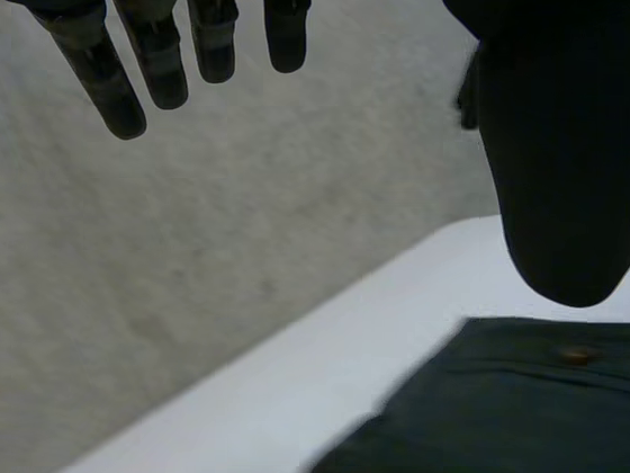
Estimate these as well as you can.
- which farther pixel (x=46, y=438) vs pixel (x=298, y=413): Pixel (x=46, y=438).
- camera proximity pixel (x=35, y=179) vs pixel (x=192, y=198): Pixel (x=35, y=179).
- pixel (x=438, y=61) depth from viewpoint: 95.3 cm.
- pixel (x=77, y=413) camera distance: 53.6 cm.
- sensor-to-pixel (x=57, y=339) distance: 53.3 cm.
